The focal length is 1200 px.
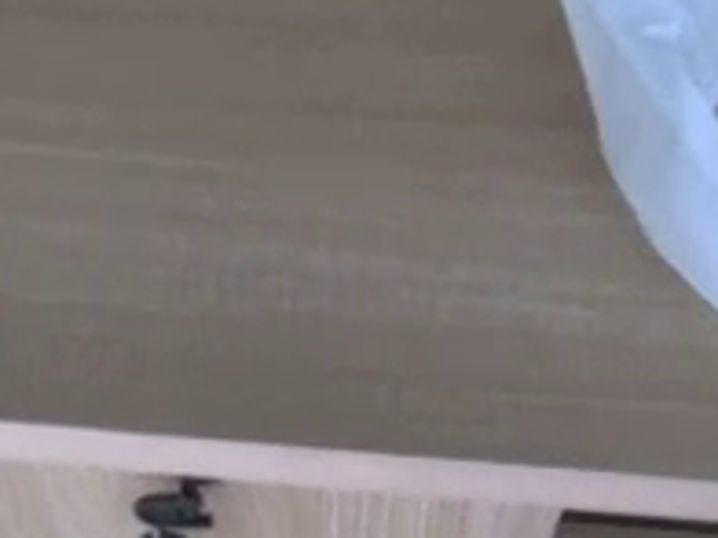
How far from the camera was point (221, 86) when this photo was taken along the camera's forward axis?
52.9 cm

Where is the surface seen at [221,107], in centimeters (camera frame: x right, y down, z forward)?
(-5.8, -6.7, 52.1)

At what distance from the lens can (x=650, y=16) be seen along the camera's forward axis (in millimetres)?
360

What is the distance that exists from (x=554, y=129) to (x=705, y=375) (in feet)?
0.430

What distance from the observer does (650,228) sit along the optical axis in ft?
1.330

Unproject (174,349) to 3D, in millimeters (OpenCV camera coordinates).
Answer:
(-67, 31, 443)

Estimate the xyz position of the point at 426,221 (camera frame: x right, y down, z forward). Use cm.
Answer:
(2.8, -1.7, 48.5)

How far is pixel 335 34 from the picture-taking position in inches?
21.71

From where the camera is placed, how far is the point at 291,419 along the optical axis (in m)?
0.426

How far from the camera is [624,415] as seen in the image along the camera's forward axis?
431 mm

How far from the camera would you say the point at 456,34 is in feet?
1.815

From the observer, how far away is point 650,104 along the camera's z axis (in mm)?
361

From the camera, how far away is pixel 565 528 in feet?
1.675
